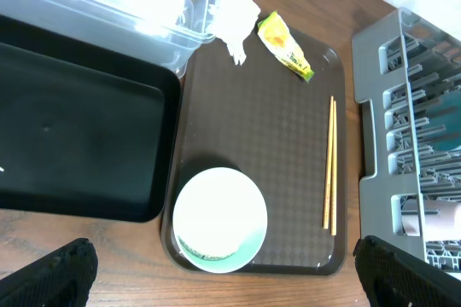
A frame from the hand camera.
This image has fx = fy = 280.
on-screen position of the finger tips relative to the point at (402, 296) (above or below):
above
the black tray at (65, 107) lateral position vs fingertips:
left 182 millimetres
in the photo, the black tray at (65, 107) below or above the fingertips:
above
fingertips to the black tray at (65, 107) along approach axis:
235 millimetres
